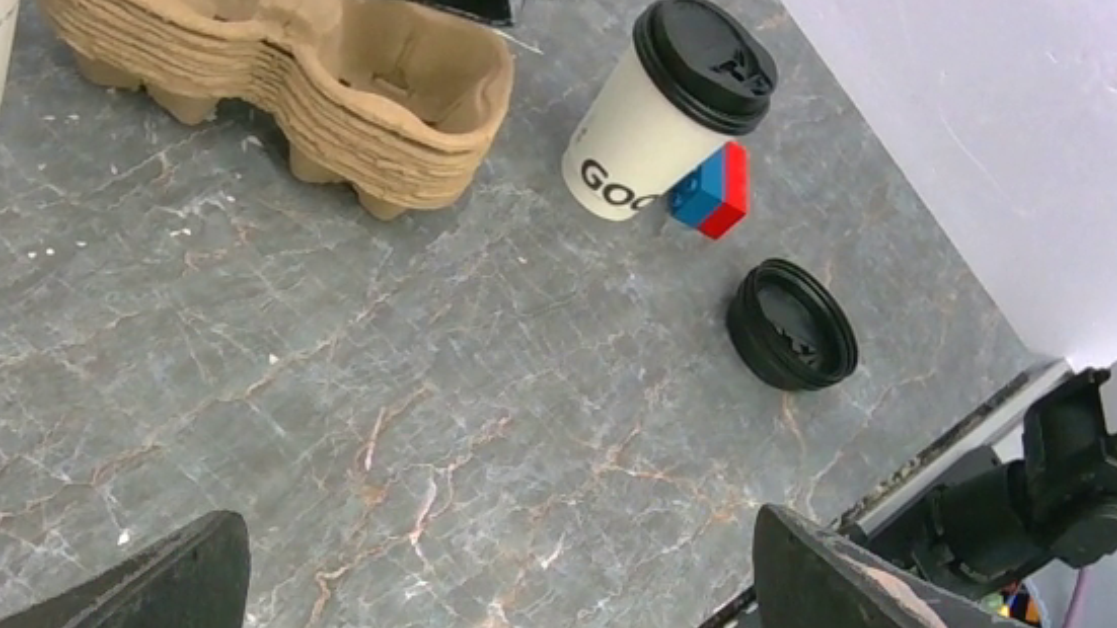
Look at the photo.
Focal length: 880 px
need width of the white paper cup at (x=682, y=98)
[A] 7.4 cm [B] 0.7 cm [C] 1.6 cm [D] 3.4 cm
[A] 7.4 cm
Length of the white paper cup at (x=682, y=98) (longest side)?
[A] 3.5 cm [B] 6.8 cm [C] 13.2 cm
[C] 13.2 cm
